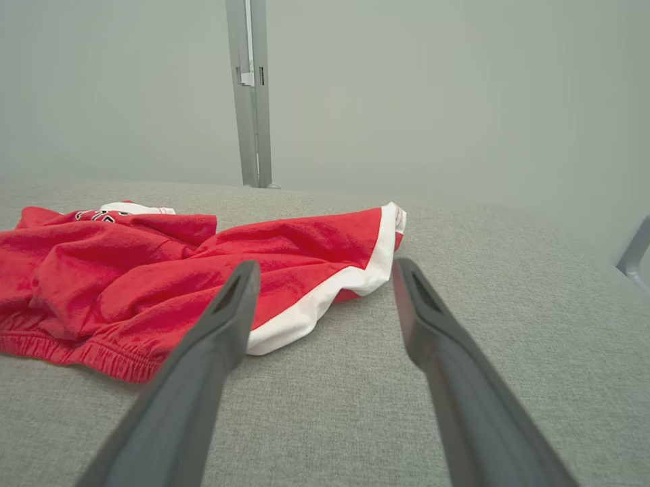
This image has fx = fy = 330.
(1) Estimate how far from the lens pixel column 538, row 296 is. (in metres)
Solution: Maybe 0.31 metres.
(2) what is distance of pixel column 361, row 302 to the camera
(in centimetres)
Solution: It's roughly 28 centimetres from the lens.
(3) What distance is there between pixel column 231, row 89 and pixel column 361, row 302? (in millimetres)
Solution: About 623 millimetres, straight-line.
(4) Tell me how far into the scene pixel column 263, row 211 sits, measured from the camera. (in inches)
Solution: It's 16 inches away.
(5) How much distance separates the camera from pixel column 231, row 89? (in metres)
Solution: I'd estimate 0.71 metres.
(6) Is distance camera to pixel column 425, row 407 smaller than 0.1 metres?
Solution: No.
